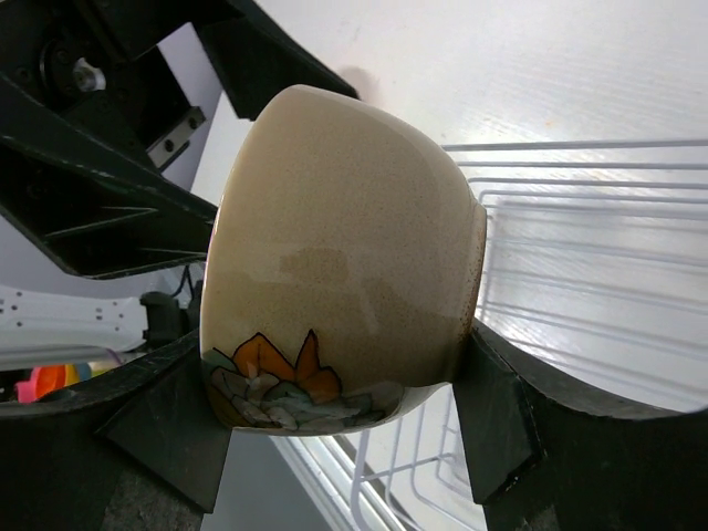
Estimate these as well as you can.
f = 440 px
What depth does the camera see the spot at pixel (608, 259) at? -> That's 33.7 centimeters.
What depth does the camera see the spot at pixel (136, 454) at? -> That's 7.6 centimeters.
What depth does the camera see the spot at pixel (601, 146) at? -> That's 34.6 centimeters.
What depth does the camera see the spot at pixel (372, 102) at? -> That's 52.3 centimeters.
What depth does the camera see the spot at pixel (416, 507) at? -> That's 44.2 centimeters.
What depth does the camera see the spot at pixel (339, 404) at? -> That's 10.5 centimeters.
